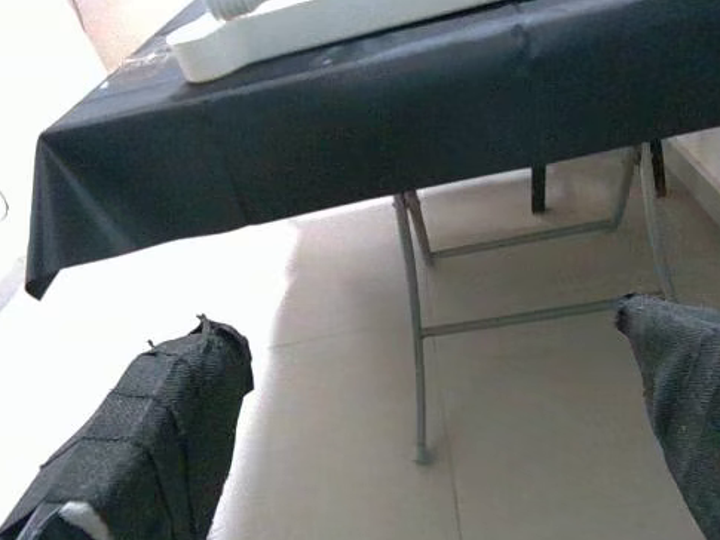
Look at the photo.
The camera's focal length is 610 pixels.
Looking through the camera, point (248, 137) is about 440 mm away.
By my estimate, point (555, 18) is 381 mm from the camera.
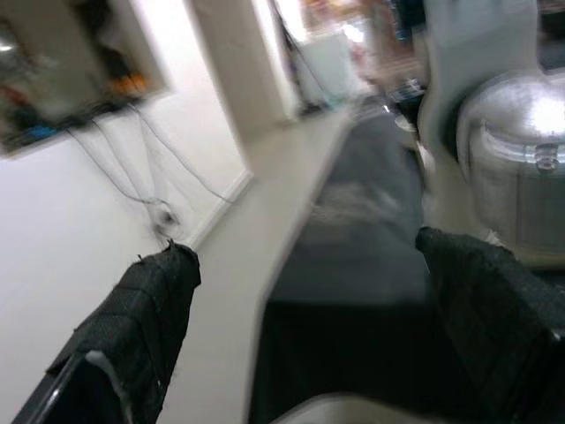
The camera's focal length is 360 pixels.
Looking through the camera, point (512, 350) is about 66 mm away.
By my estimate, point (450, 252) is 89 mm from the camera.
